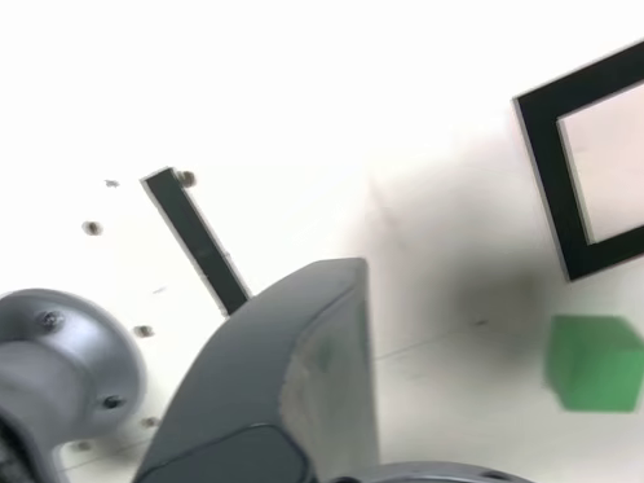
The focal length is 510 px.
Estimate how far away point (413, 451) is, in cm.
34.2
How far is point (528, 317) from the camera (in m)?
0.296
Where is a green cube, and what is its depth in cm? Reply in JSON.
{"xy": [599, 359], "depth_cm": 26.1}
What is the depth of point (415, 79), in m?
0.242
